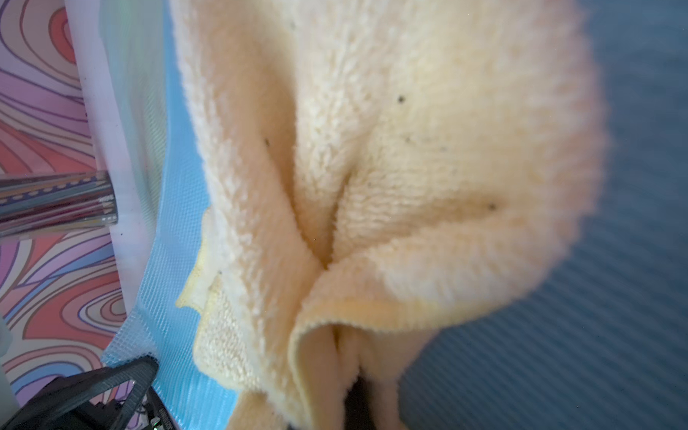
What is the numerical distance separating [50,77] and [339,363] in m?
0.63

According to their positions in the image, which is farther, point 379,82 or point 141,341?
point 141,341

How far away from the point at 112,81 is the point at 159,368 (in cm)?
28.1

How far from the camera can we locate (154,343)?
0.666 ft

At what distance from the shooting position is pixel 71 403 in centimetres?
18.0

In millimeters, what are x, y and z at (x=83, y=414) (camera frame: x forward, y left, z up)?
(192, 201, -143)

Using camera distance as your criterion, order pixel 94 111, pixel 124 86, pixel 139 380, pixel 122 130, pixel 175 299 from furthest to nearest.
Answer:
pixel 94 111, pixel 122 130, pixel 124 86, pixel 139 380, pixel 175 299

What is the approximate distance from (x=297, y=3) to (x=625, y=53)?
62 mm

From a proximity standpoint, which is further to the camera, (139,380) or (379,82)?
(139,380)

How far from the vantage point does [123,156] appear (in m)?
0.30

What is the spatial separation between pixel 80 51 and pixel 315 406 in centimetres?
56.2

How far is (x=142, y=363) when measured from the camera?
0.650 feet

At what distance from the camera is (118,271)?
48.7 centimetres

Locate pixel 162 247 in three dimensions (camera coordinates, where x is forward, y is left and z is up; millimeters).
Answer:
(177, 127, -21)

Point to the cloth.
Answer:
[380, 147]

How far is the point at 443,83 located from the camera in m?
0.05

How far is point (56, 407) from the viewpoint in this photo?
0.18 m

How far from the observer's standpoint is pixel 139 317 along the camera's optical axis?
20.6 cm
